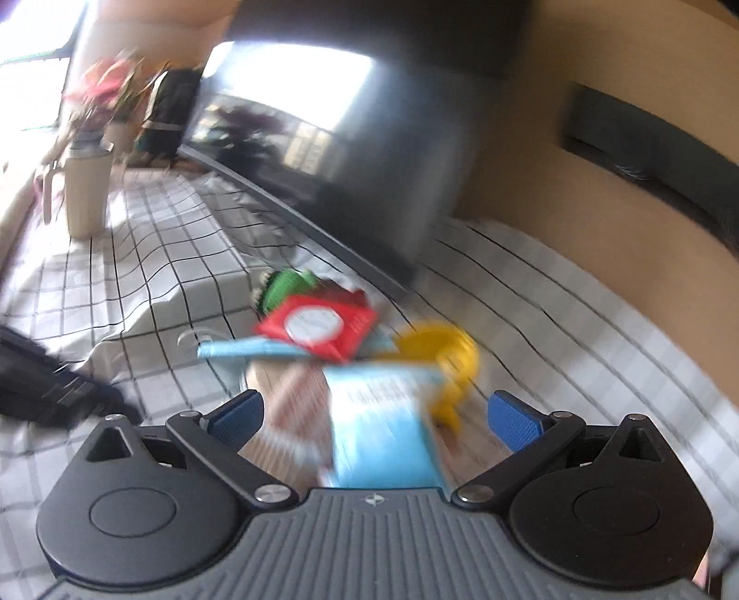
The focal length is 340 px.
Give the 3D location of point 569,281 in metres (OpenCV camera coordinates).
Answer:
(0.219, -0.036, 0.340)

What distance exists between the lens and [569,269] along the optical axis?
0.341 metres

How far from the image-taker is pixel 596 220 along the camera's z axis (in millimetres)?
318

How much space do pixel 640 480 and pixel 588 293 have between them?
33.5cm

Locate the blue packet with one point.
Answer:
(384, 429)

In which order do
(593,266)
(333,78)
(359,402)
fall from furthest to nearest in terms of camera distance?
(333,78) > (593,266) > (359,402)

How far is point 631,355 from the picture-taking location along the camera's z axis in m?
0.282

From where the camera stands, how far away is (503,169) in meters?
0.385

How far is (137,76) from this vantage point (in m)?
0.649

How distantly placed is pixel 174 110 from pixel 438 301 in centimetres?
75.3

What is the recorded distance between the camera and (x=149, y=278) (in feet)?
1.039

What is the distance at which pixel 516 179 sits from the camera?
0.377 metres

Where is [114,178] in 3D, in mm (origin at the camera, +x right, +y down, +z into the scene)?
(-555, -290, 540)

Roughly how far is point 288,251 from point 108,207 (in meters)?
0.356

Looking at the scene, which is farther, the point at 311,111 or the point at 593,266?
the point at 311,111

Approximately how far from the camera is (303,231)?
0.414m

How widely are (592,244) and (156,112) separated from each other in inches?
35.87

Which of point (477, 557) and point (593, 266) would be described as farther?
point (593, 266)
